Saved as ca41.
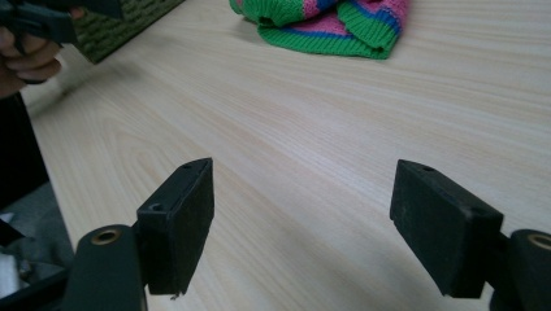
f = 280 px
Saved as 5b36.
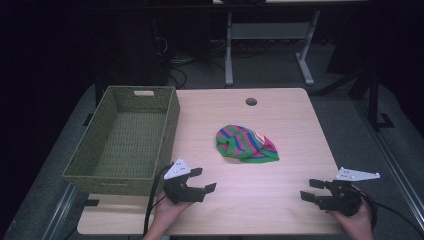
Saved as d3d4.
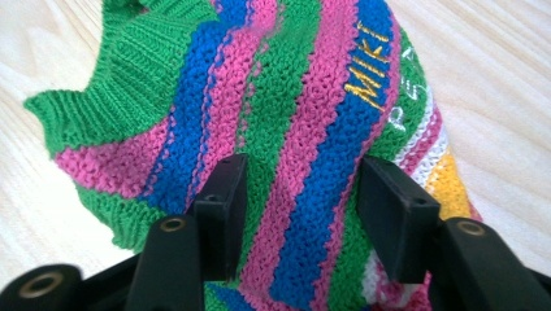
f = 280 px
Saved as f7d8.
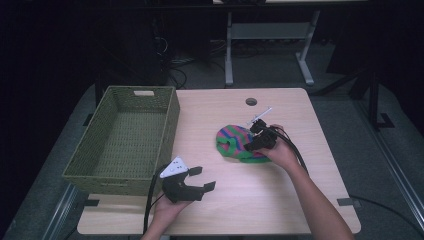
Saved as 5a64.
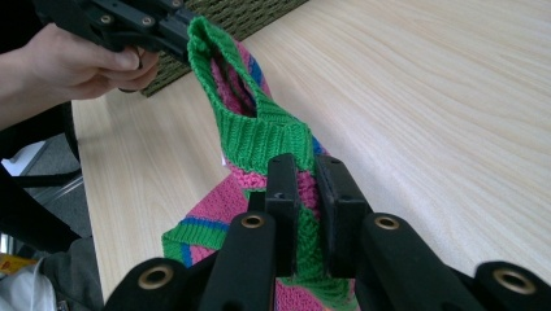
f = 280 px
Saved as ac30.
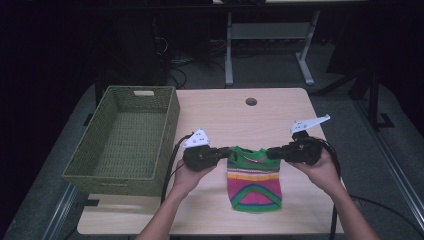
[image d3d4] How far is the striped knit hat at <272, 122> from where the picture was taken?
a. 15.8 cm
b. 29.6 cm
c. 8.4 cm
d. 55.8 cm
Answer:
c.
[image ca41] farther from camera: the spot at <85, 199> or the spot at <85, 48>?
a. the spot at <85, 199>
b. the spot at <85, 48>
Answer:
b.
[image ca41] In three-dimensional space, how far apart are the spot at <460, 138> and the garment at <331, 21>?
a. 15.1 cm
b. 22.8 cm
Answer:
a.
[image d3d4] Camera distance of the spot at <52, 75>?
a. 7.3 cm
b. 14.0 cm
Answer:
b.
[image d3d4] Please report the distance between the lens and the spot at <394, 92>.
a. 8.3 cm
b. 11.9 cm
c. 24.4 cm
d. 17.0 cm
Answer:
a.
